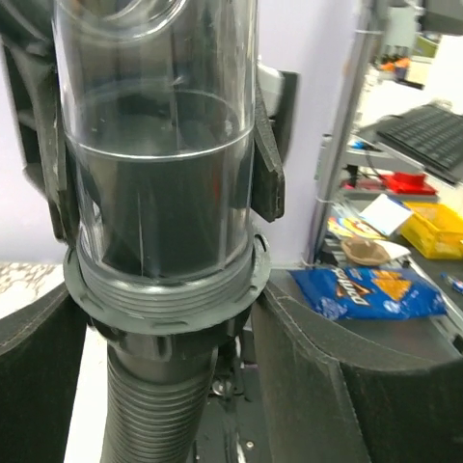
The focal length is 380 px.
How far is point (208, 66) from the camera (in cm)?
8.7
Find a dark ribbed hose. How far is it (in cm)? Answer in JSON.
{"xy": [155, 410], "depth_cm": 13.0}
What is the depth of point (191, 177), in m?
0.096
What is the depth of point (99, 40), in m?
0.085
